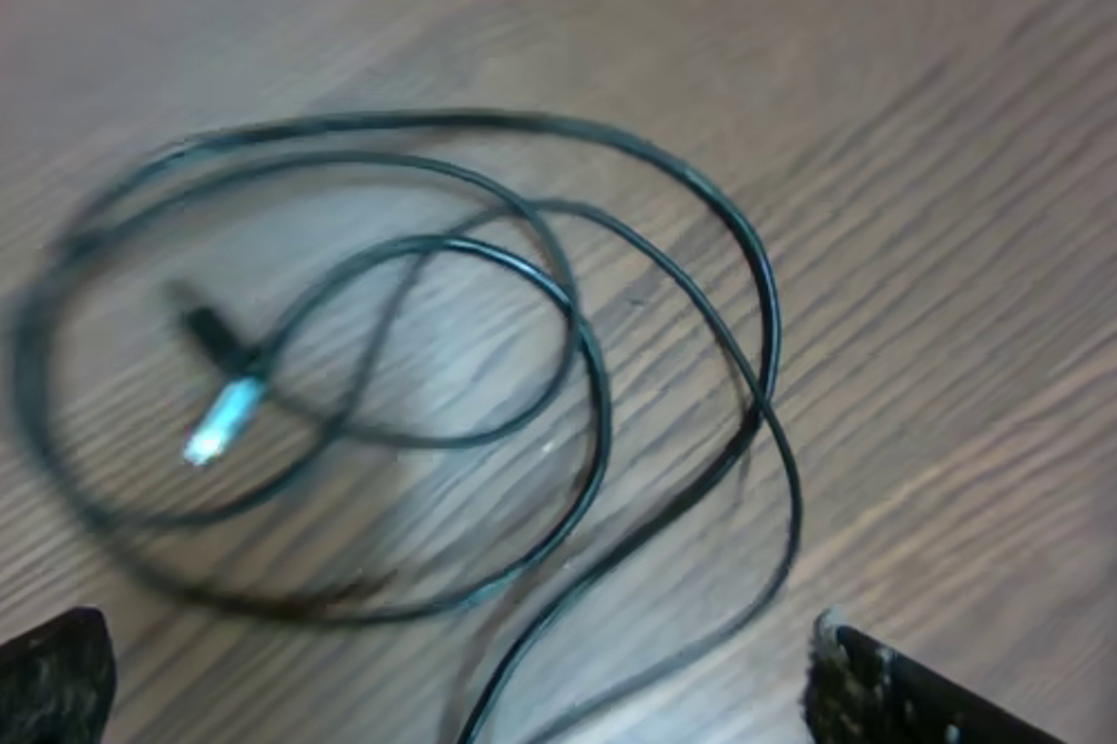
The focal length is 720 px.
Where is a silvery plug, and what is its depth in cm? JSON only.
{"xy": [220, 418], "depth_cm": 22.1}
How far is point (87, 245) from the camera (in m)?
0.218
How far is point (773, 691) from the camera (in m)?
0.247
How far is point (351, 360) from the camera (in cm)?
22.8
